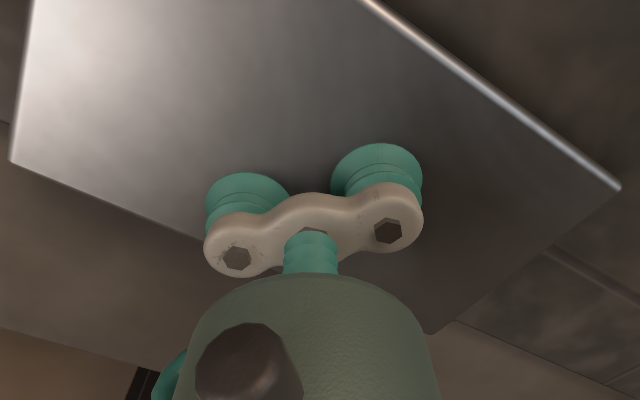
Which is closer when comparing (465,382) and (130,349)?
(130,349)

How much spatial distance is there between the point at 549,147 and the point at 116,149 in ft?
0.48

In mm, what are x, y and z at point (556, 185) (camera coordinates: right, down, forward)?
(87, -5, 134)

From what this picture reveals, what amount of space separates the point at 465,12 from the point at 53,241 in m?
0.20

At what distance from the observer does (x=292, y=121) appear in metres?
0.12

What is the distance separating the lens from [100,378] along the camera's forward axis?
1358 millimetres

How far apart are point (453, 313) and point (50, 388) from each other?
1588 mm

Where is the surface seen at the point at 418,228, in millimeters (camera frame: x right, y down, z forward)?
(30, 9, 111)

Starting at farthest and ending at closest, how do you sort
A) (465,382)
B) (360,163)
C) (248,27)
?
(465,382)
(360,163)
(248,27)

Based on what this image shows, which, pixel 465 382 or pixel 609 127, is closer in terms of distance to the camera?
pixel 609 127

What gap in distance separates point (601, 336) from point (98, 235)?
0.917ft

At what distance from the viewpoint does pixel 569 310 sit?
7.81 inches

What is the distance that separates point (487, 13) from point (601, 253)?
0.13m

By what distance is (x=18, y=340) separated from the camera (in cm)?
130.5

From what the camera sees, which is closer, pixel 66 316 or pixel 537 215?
pixel 537 215

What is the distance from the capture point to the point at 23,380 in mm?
1233

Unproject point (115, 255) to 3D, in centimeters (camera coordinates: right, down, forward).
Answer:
(-10.0, 2.7, 17.8)

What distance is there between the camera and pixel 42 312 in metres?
0.20

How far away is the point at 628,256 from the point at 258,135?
7.26 inches

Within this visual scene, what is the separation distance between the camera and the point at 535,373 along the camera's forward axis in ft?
0.81

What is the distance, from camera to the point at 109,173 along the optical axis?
0.420 ft

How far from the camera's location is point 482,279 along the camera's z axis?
163 millimetres

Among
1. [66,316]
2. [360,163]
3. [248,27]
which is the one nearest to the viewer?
[248,27]
